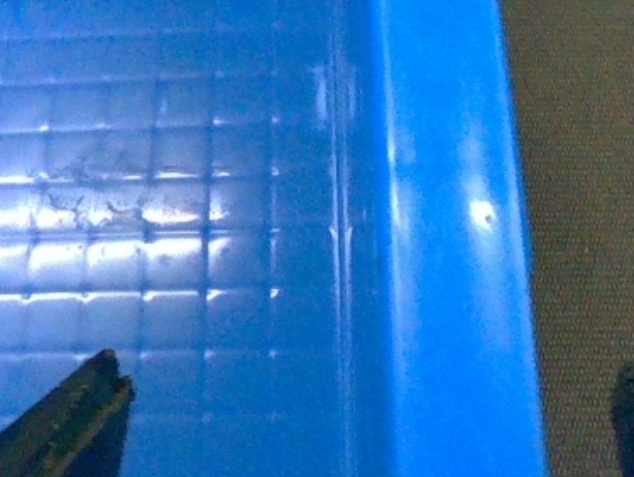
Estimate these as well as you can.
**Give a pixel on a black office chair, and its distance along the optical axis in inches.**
The camera can't see the black office chair from here.

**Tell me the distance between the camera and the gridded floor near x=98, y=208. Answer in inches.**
9.4 in

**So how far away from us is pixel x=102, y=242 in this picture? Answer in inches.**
9.3 in

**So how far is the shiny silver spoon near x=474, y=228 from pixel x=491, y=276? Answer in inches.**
I can't tell, because I don't see any shiny silver spoon.

